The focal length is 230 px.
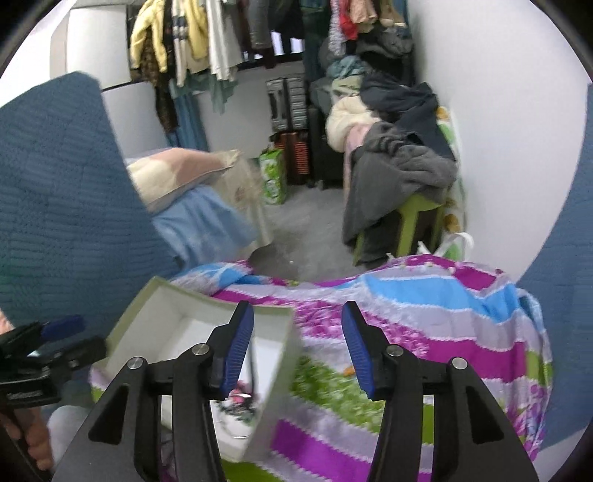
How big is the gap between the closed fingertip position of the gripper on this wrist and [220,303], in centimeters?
17.3

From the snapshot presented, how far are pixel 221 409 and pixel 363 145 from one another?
853 millimetres

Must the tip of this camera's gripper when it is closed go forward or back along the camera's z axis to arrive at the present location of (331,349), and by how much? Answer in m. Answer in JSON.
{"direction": "forward", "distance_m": 0.168}

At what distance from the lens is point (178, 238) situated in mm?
458

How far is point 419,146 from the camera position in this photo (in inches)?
24.90

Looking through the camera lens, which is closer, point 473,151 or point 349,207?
point 473,151

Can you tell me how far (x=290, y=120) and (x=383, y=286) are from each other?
1.414m

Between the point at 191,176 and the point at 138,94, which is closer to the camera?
the point at 191,176

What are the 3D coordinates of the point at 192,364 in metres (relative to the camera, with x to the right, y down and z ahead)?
(-0.035, 0.040, 0.065)

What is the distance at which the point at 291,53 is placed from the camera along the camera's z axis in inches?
57.52

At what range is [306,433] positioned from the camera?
0.679 feet

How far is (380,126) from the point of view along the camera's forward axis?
715 mm

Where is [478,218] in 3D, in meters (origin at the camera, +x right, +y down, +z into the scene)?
(0.634, -0.100, 0.594)

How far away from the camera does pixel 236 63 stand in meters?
0.990

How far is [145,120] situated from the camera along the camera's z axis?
1.678m

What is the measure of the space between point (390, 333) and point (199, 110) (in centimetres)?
262.5

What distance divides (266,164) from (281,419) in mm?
1365

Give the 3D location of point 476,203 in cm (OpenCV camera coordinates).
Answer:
(63.8, -15.2, 60.1)

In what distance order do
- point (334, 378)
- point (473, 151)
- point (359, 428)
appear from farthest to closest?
1. point (473, 151)
2. point (334, 378)
3. point (359, 428)

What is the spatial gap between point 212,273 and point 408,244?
0.618m

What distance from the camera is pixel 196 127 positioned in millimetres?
2050

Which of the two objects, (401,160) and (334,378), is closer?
(334,378)

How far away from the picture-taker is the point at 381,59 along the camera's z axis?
985 millimetres

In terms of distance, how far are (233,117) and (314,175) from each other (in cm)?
118.3

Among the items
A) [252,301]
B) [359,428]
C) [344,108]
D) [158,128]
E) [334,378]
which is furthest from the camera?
[158,128]

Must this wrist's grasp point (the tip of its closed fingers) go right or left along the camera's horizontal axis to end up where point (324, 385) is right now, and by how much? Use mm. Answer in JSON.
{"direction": "right", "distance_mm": 38}

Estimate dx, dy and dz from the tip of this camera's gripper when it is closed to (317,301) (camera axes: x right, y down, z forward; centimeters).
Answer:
(3.4, 4.8, 22.1)
